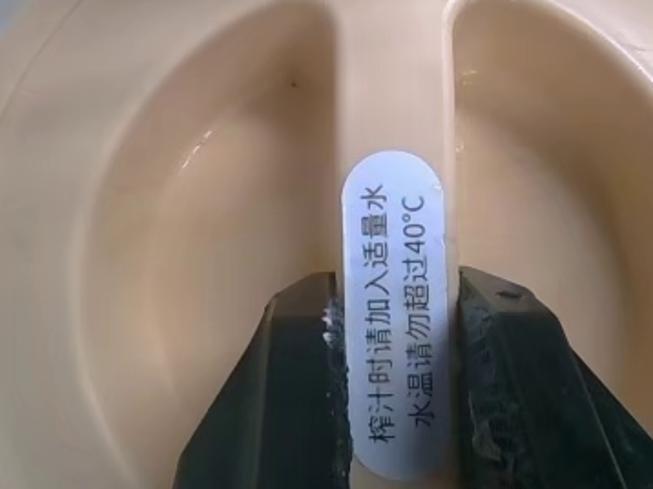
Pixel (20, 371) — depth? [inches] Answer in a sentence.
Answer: Relative to the camera, pixel (20, 371) sits at a depth of 4.0 in.
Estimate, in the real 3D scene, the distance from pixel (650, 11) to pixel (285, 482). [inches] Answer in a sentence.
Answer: A straight line from pixel (650, 11) to pixel (285, 482) would be 3.6 in long.
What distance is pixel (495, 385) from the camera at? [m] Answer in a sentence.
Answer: In camera coordinates, pixel (495, 385) has a depth of 0.074 m.
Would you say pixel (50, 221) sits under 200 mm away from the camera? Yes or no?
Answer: Yes.
